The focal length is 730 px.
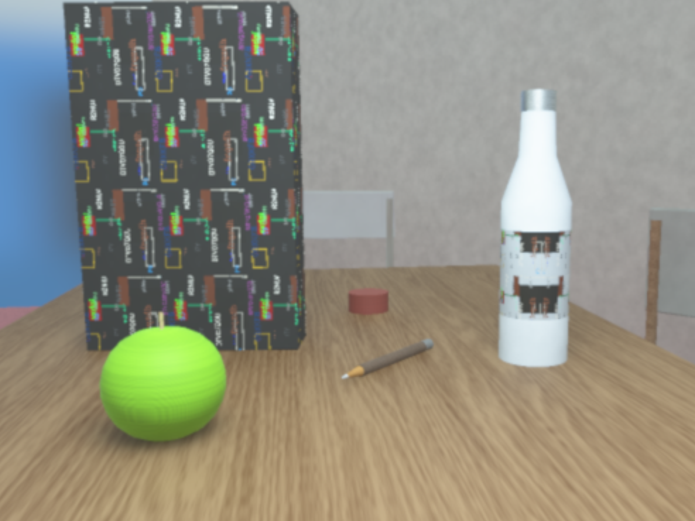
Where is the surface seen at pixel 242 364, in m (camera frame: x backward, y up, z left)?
(-0.633, -0.090, 0.089)

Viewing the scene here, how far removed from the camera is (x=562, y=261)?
598 millimetres

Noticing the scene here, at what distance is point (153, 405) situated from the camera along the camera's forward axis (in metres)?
0.432

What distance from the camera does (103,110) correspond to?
26.05 inches

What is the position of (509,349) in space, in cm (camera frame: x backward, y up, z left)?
(-61.6, -7.7, -14.0)

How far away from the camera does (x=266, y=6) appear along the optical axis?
63.8 cm

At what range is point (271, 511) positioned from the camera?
36.4 centimetres

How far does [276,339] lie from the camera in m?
0.677

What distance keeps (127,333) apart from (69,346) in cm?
6.7

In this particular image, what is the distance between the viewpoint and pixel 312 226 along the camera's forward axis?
117.07 inches

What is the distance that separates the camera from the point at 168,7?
0.645 metres

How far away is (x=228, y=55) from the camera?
2.121 ft

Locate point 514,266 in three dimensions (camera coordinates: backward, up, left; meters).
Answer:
(-0.602, -0.005, -0.141)
